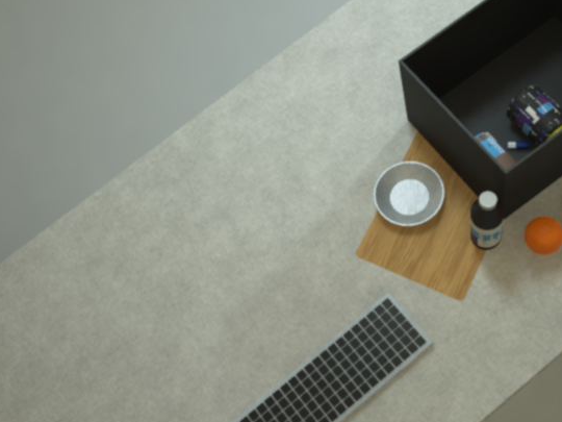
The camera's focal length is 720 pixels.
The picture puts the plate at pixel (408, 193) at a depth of 1.45 metres.
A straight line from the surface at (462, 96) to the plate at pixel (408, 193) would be 0.25 metres long.
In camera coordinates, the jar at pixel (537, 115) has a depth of 1.36 metres.
